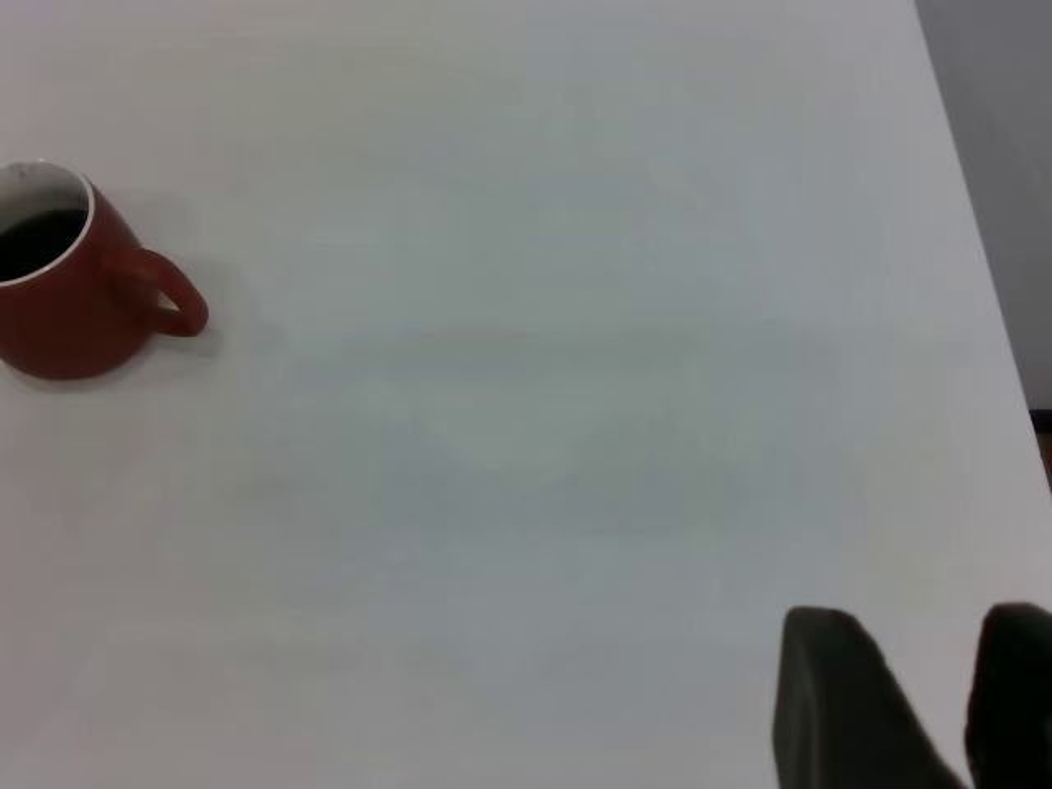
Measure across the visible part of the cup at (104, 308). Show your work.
Physical size ≈ 9.4 cm
Edge pixels: (104, 196), (104, 373)
Apparent size = 373 - 196 = 177 px
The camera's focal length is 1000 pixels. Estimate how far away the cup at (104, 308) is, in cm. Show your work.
Distance from the camera = focal length · physical size / apparent size = 1000 · 9.4 / 177 = 53.1 cm
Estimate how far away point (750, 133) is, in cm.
62.1
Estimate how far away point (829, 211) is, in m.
0.593
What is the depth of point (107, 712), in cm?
45.3
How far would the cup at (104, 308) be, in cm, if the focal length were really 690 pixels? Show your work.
Distance from the camera = focal length · physical size / apparent size = 690 · 9.4 / 177 = 36.6 cm
